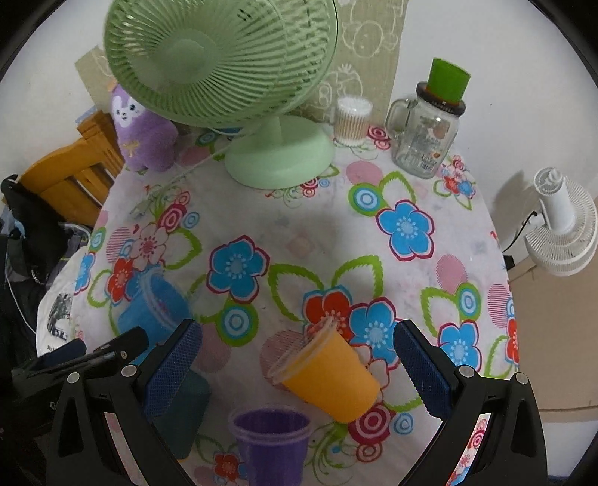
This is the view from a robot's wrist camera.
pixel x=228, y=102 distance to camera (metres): 0.159
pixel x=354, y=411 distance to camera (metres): 0.155
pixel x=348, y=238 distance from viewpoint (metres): 0.277
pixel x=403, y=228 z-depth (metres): 0.280
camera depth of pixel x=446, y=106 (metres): 0.197
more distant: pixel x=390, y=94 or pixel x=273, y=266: pixel x=390, y=94
